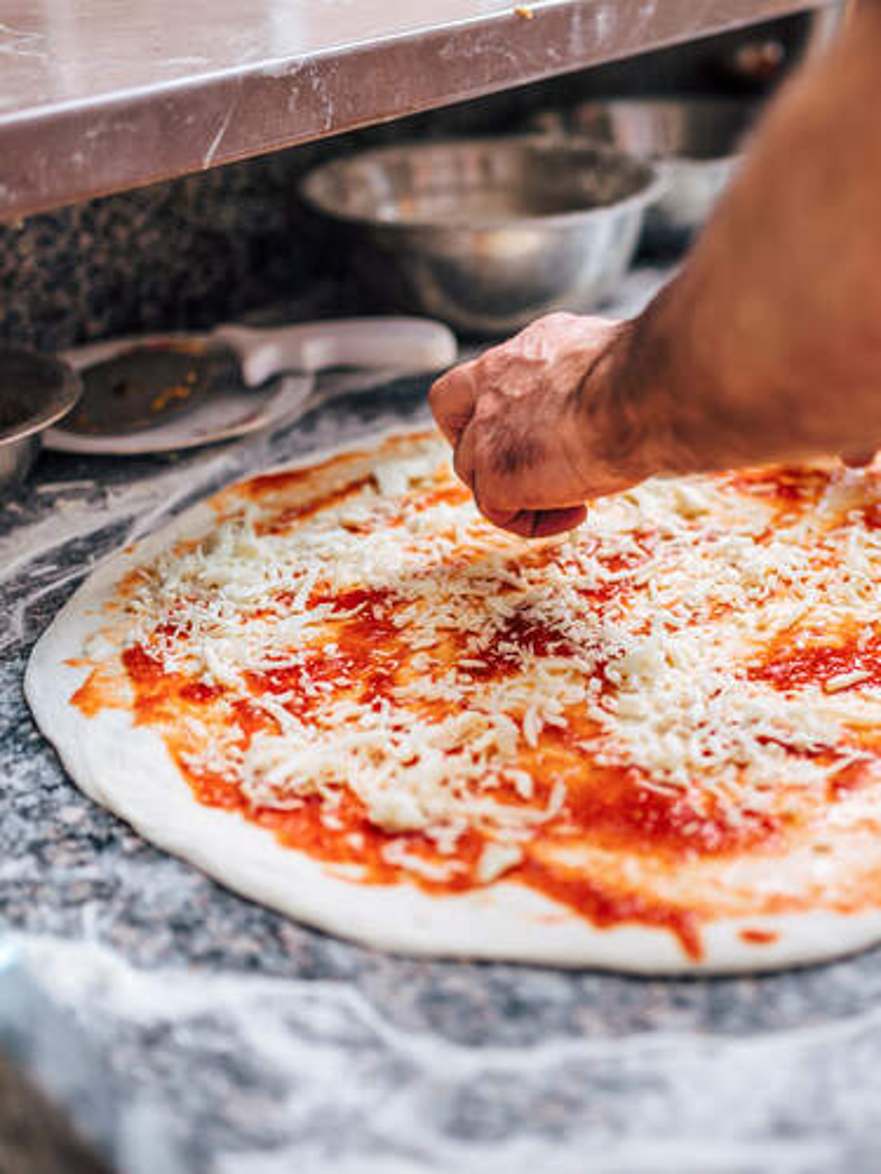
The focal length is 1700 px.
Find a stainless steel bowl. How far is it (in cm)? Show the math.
Pixel: (489, 226)
Opposite edges: (301, 193), (640, 226)
Apparent size = √((640 − 301)² + (226 − 193)²) = 341 px
Actual size ≈ 24.5 cm
Depth = focal length × actual size ÷ apparent size = 1700 × 24.5 ÷ 341 = 122.1 cm
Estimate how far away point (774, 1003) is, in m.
0.74
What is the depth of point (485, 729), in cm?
85.8
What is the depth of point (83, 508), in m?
1.05
